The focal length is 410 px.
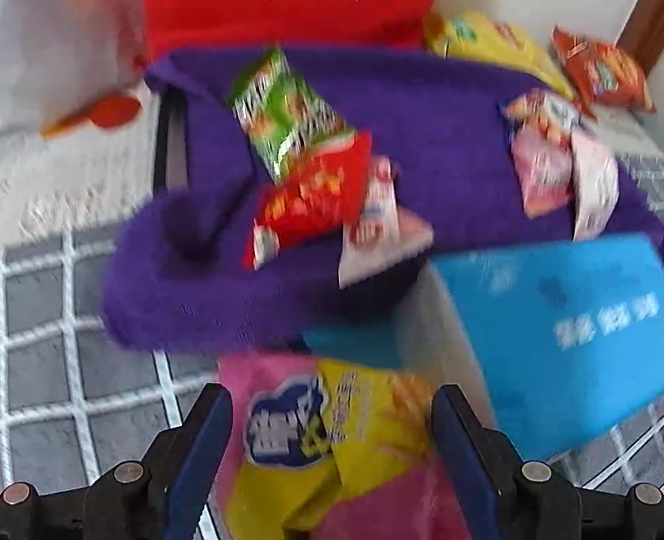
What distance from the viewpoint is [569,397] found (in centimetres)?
12.3

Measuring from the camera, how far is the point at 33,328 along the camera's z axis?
0.506ft

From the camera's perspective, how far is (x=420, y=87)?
31.0 centimetres

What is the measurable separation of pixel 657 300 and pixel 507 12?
447 millimetres

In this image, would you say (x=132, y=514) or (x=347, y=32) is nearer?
(x=132, y=514)

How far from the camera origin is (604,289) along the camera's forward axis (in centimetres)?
15.0

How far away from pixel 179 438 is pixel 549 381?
0.393ft

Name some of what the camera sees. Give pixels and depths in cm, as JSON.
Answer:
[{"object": "green packet", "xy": [286, 120], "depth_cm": 21.6}, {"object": "red packet", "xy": [316, 199], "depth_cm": 16.9}, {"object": "purple cloth", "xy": [439, 120], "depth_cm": 29.4}]

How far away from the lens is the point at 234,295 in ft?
0.487

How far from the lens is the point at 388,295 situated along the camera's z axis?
173 millimetres

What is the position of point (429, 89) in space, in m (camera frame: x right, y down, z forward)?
(0.081, -0.152, 0.312)

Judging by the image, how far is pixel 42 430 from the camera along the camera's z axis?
0.133 meters

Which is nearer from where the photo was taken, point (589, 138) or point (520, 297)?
point (520, 297)

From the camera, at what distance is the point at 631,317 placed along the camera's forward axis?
146 mm

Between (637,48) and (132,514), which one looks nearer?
(132,514)

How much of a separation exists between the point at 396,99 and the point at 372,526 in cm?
29.4

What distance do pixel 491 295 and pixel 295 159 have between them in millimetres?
134

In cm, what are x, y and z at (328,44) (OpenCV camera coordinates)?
(-0.3, -17.4, 28.1)
